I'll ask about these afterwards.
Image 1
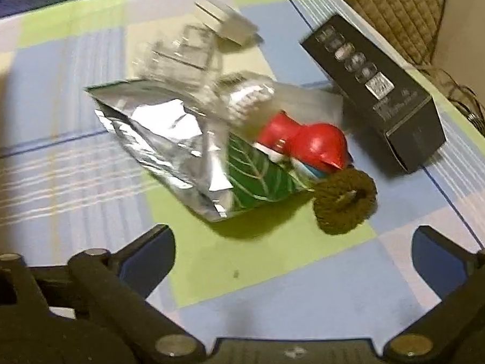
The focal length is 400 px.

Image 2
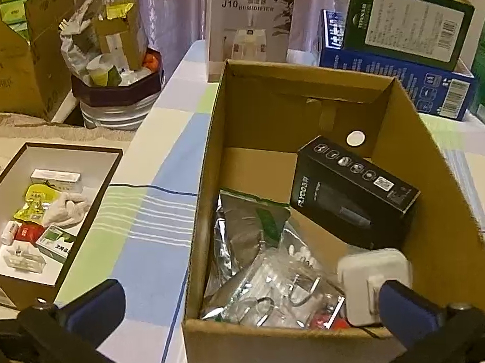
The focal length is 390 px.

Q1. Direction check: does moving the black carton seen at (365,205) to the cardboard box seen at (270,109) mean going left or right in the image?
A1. left

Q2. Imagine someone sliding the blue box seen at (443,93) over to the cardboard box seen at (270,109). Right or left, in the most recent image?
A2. left

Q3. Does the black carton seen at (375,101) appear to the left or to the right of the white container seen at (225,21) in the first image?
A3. right

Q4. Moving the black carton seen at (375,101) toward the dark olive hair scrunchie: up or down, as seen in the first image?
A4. down

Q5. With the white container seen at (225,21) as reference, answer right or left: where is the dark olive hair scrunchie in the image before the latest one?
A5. right

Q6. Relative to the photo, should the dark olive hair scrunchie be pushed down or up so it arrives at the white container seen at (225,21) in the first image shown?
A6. up

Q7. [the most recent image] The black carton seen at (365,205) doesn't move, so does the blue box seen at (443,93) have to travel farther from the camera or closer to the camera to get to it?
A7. closer

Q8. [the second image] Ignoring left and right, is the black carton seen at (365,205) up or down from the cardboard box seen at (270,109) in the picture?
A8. down

